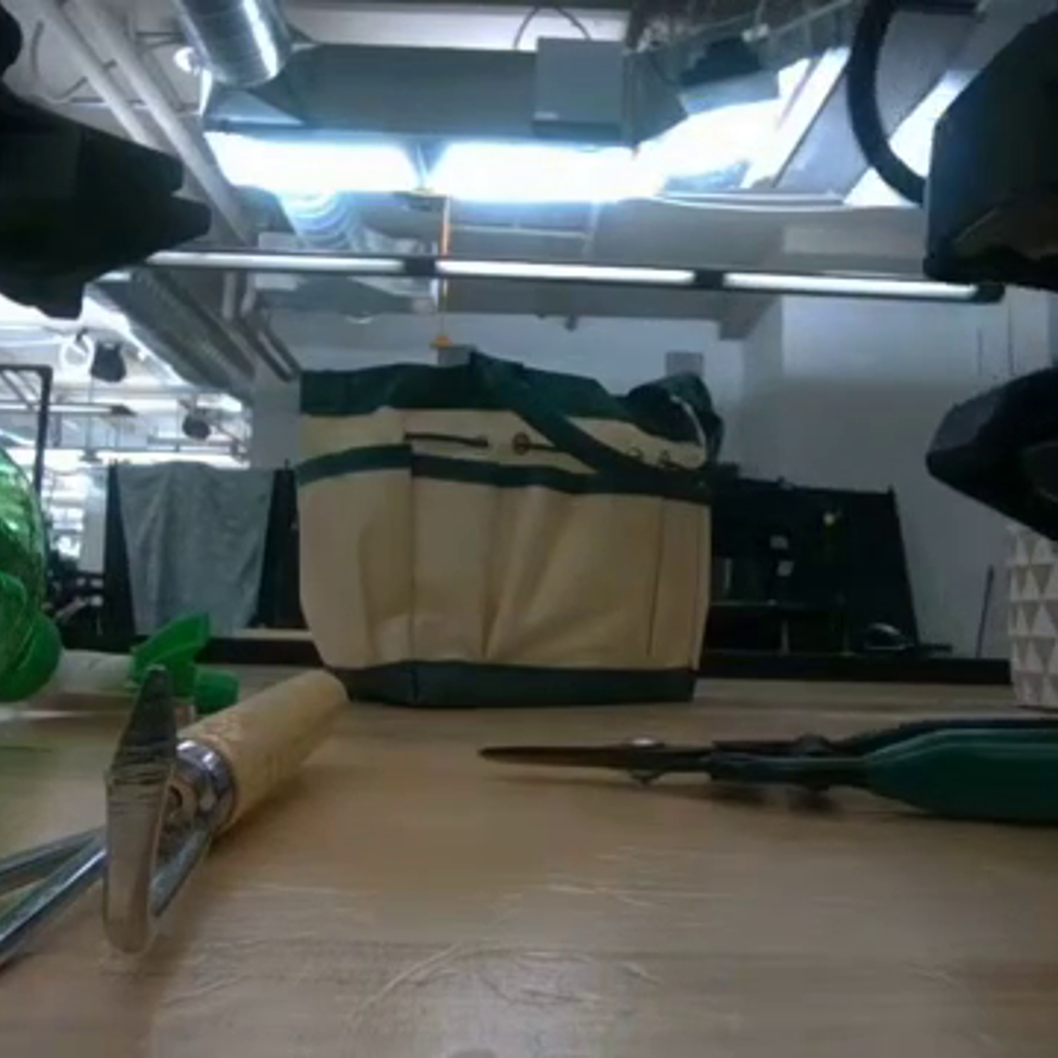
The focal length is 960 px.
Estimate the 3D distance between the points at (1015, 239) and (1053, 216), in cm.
1.1
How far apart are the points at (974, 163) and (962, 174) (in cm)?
0.4
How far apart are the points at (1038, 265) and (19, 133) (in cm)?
33.1
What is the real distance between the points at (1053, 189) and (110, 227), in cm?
35.5
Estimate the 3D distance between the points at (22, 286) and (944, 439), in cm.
38.6
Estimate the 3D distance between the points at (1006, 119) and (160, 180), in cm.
29.0
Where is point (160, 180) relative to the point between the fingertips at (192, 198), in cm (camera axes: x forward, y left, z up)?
-2.4, 0.4, -0.2
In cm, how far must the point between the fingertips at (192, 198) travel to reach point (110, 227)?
4.5
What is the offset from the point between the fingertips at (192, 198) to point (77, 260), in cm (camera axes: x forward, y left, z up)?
1.8, 5.3, -1.9
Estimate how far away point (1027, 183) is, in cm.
16.1
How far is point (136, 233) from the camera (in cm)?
39.3
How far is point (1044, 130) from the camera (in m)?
0.160
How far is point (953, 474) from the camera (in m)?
0.266
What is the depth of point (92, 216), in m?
0.395
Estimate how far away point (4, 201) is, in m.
0.332
